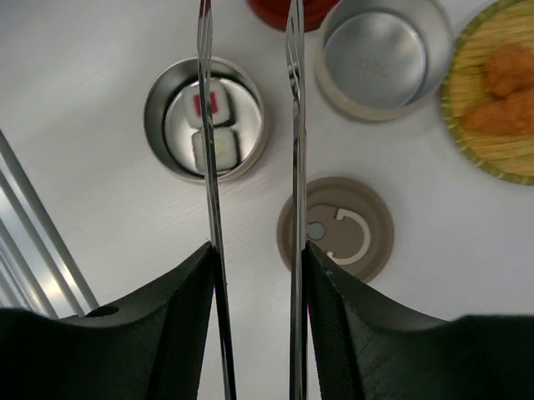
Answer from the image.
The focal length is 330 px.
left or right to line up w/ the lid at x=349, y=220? right
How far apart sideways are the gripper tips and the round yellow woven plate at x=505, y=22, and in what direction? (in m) 0.224 to the right
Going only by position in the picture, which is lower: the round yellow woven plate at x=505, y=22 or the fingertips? the fingertips
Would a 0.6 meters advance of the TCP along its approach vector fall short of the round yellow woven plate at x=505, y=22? no
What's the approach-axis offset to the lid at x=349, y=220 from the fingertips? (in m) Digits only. 0.113
